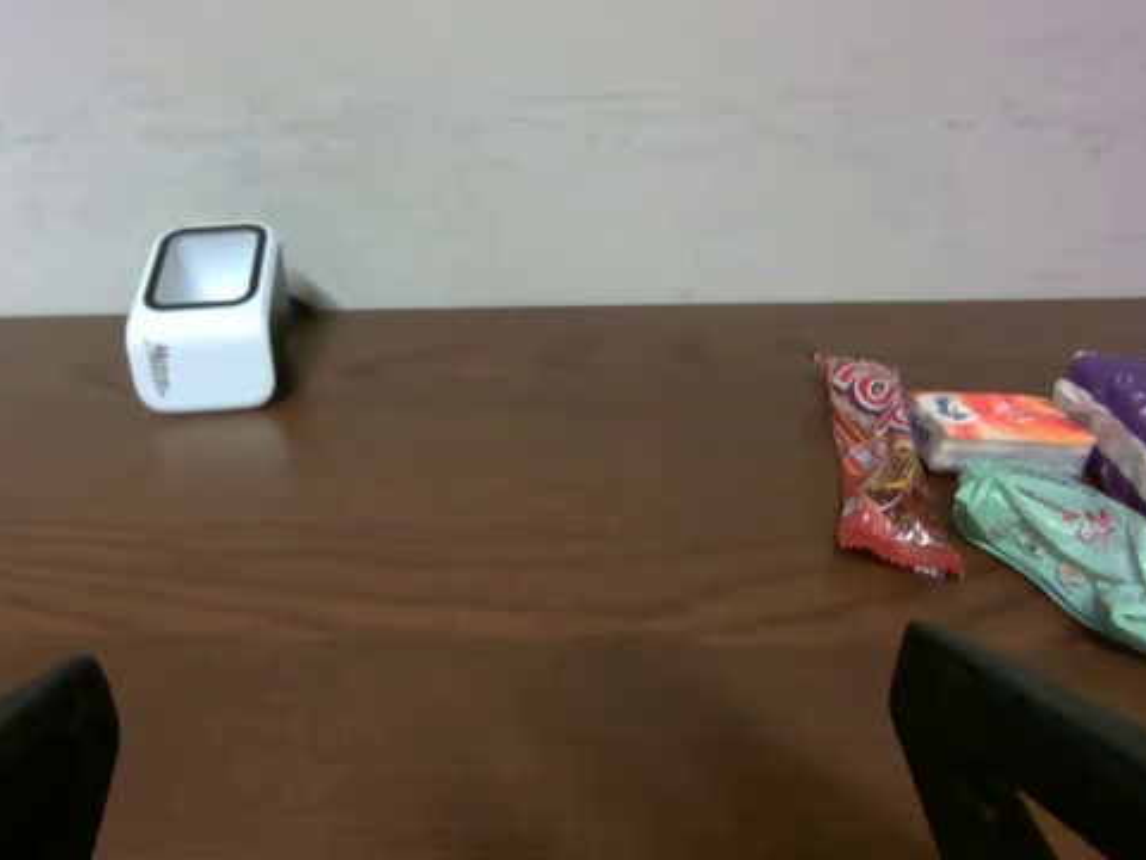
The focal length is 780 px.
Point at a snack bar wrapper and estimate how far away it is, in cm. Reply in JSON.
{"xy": [1128, 581], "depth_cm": 29.2}
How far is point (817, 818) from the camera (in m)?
0.25
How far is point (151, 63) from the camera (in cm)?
54.1
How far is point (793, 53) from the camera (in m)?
0.51
